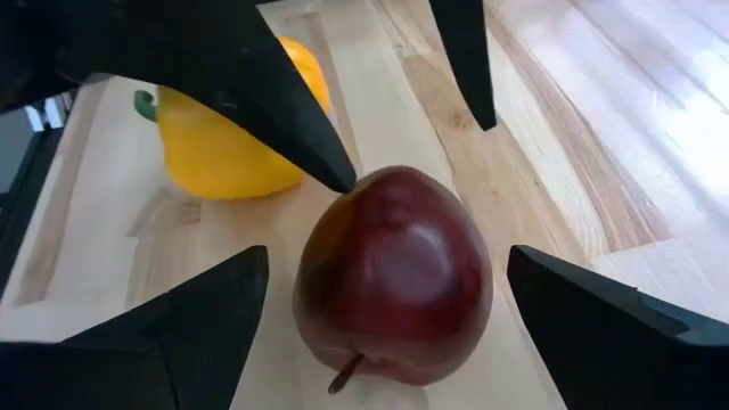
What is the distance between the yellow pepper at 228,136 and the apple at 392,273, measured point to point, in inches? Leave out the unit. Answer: 3.7
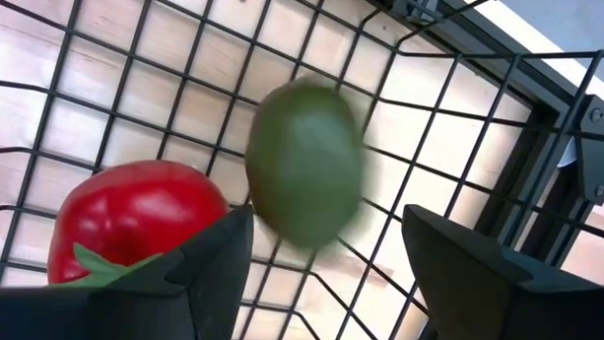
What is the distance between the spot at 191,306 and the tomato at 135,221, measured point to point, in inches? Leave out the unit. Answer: 2.5
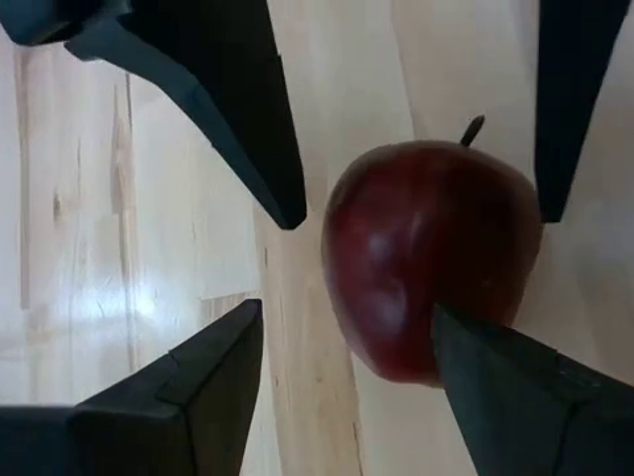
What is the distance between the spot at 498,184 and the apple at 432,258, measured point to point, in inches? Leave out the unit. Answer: 1.1
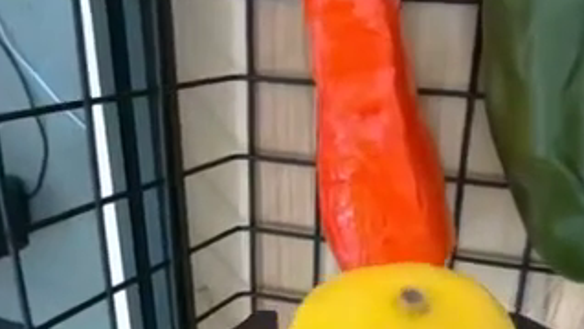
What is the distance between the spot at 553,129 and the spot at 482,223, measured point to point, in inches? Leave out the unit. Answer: 2.2
